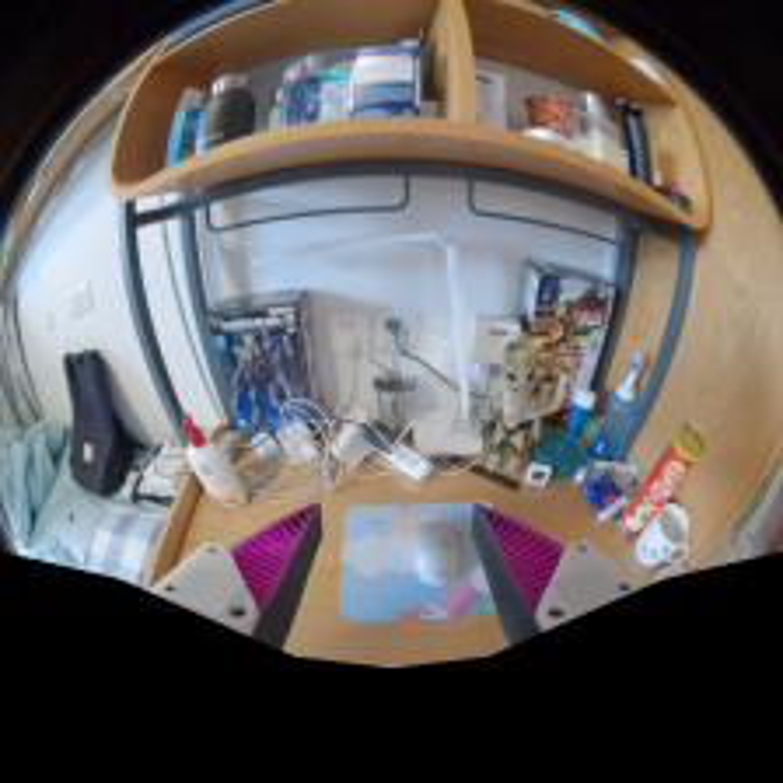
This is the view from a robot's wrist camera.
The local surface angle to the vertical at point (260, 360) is 0 deg.
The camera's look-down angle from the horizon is 35 deg.
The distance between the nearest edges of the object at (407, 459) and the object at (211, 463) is 0.261 m.
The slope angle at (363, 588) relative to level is 0 deg.
